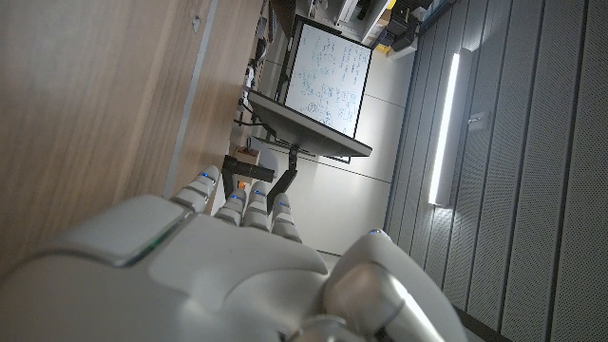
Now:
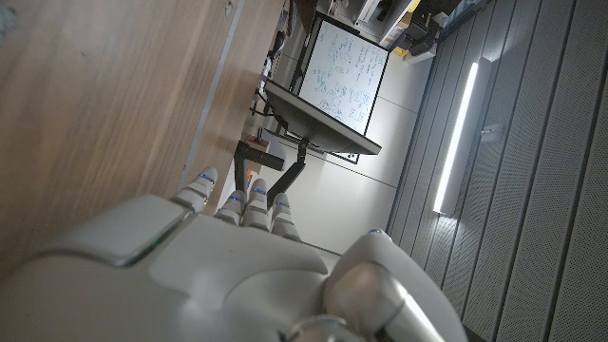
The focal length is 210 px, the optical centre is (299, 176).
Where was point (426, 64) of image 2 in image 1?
[408, 58]
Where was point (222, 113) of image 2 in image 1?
[202, 132]
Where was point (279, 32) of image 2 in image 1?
[260, 40]
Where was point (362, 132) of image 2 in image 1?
[351, 132]
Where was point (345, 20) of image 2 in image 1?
[326, 22]
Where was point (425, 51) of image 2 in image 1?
[406, 46]
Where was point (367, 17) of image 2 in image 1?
[347, 17]
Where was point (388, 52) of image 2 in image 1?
[371, 50]
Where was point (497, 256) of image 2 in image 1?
[495, 243]
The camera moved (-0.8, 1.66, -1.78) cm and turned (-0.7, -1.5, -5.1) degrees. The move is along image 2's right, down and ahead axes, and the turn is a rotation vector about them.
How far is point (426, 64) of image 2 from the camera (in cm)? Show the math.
Match in image 1: (408, 58)
Lens distortion: small, but non-square pixels can throw off triangulation
Depth by eye ≈ 251.7 cm
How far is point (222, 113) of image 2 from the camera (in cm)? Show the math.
Match in image 1: (202, 132)
Lens distortion: small
With the camera's turn undone = (202, 132) rotated by (0.7, 1.5, 5.1) degrees = (213, 122)
Parallax in x = 213 − 222 = -9 px, too small to triangulate
Depth by eye ≈ 33.3 cm
